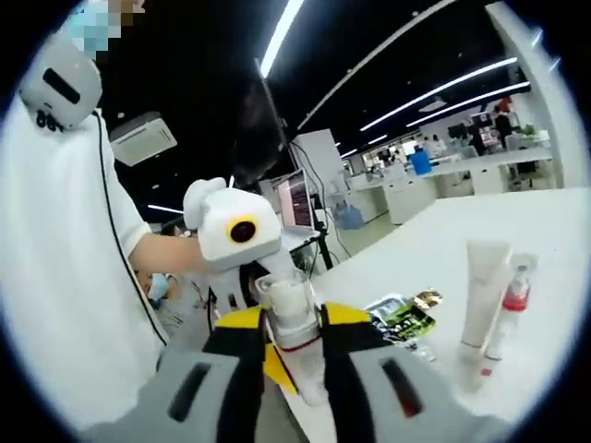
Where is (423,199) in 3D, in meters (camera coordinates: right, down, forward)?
(1.798, -0.285, 2.246)

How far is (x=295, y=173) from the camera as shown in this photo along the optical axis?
2.404 ft

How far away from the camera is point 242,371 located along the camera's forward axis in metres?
0.05

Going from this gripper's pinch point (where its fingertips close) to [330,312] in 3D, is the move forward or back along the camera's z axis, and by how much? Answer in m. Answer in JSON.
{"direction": "back", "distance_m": 0.032}

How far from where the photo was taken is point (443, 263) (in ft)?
1.29

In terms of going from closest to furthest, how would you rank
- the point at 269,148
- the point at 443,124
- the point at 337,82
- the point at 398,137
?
the point at 269,148 < the point at 337,82 < the point at 443,124 < the point at 398,137

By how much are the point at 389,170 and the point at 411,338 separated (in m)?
3.07

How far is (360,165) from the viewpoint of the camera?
542.3cm

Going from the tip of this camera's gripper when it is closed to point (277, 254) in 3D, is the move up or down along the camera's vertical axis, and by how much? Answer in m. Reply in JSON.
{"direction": "up", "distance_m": 0.021}

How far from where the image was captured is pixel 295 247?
2.154 ft

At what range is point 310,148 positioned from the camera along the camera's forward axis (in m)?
4.60

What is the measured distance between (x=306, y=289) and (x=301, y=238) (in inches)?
23.67

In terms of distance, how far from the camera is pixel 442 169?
2.07m

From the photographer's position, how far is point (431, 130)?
385.5 cm

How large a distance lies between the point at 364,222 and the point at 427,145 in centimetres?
286.7

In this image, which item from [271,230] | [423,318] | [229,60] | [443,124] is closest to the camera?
[271,230]

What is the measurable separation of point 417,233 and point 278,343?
0.73 meters

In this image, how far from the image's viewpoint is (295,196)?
782 mm

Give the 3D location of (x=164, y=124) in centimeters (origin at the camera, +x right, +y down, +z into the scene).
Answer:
(-160.8, -120.2, 180.6)

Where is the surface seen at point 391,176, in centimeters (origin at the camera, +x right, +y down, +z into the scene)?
(156.5, -70.2, 278.7)

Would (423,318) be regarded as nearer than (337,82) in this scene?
Yes

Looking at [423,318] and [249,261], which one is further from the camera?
[423,318]

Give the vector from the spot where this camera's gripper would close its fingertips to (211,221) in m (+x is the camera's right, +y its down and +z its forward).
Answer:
(-0.077, -0.054, 0.017)

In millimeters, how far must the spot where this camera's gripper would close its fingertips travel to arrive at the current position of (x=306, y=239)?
551

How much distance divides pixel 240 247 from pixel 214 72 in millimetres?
2419

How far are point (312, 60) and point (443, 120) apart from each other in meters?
3.96

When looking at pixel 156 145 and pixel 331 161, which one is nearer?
pixel 156 145
